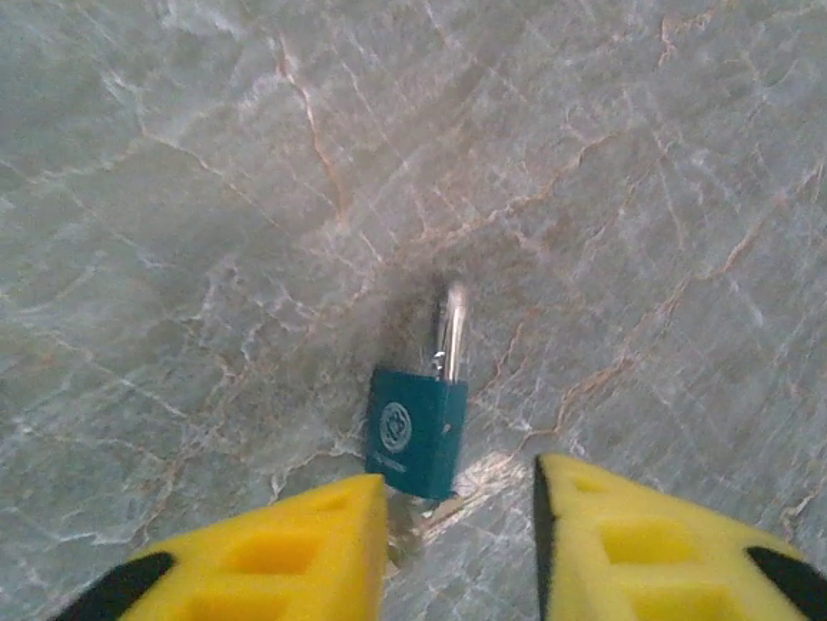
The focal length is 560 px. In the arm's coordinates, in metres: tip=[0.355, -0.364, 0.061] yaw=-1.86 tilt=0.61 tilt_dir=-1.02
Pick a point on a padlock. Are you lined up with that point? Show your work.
Padlock: at (418, 409)
Going straight down, the gripper lands at: (394, 434)
Gap right in the picture ≈ 0.005 m
Gap up in the picture ≈ 0.006 m
Picture right, in the arm's axes = (cos(yaw), sin(yaw)) = (cos(-1.86), sin(-1.86)) = (-0.285, -0.958)
Picture up, in the arm's axes = (-sin(yaw), cos(yaw)) = (0.958, -0.285)
Move = gap right * picture right + gap up * picture up = 0.005 * (-0.285, -0.958) + 0.006 * (0.958, -0.285) = (0.004, -0.006) m
Goal = tip + move = (0.355, -0.364) + (0.004, -0.006) = (0.359, -0.370) m
Distance to move = sqrt(0.004^2 + (-0.006)^2) = 0.007 m
Lined up (within 0.02 m)? 0.007 < 0.02, so yes
